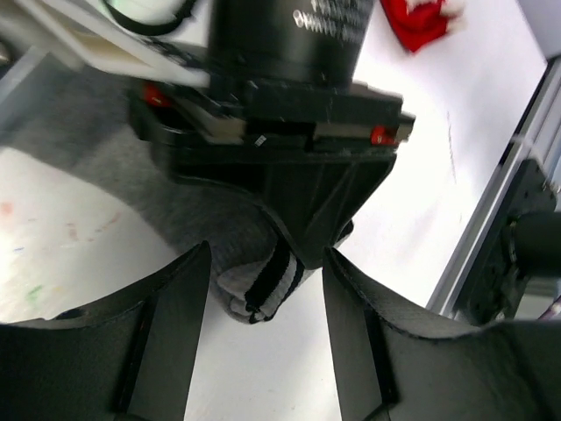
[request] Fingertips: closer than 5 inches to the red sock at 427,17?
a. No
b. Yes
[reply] a
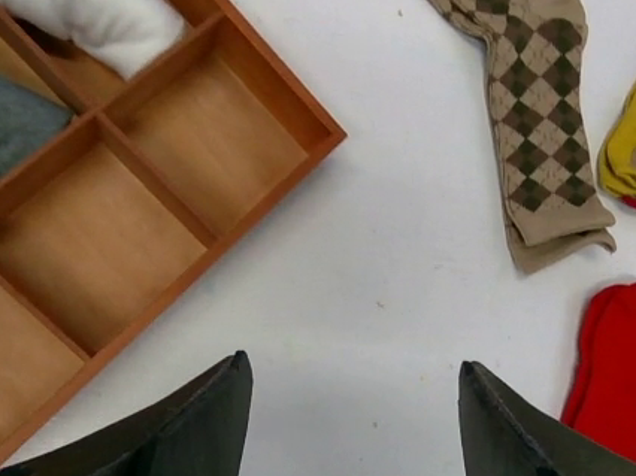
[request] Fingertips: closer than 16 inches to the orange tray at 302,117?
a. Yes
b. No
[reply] a
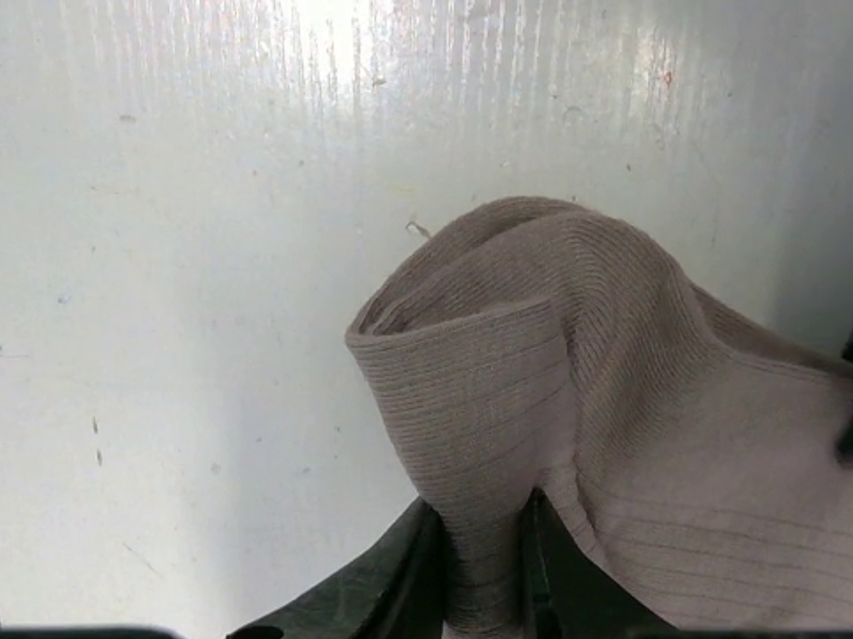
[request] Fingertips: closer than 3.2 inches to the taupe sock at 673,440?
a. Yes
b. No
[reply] a
